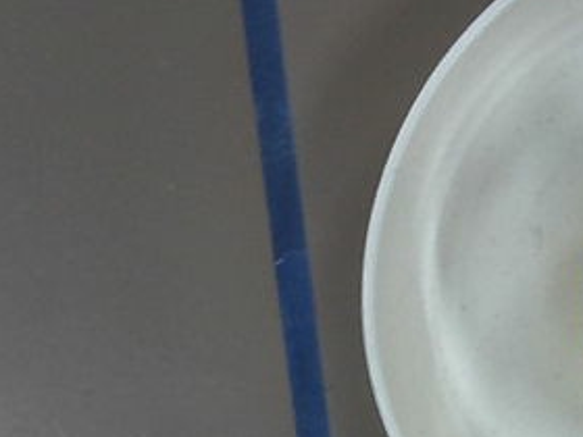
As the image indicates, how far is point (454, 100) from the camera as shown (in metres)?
0.255

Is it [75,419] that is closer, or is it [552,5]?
[552,5]

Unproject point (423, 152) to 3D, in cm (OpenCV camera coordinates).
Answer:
(3.5, -1.7, 25.5)

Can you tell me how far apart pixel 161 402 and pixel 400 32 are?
12.6 centimetres

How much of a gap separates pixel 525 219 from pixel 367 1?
0.247ft

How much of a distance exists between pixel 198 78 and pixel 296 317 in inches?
2.87

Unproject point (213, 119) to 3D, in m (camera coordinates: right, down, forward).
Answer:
(-0.022, -0.028, 0.277)

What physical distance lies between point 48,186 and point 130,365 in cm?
5.6

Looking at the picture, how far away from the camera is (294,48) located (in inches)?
10.82

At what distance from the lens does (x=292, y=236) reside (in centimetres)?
27.7

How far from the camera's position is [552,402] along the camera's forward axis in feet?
0.884

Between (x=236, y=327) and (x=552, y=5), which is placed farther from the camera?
(x=236, y=327)

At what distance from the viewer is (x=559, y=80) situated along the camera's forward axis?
0.265 meters

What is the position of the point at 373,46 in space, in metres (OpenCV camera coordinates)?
(0.023, -0.048, 0.273)

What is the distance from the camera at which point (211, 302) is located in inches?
11.00

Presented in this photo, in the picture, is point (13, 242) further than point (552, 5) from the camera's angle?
Yes

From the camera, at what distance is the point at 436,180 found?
26.4cm

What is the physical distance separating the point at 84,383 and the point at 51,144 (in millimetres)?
69

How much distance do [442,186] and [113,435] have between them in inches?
4.69

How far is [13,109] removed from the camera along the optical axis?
281mm

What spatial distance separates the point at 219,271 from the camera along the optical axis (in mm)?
279
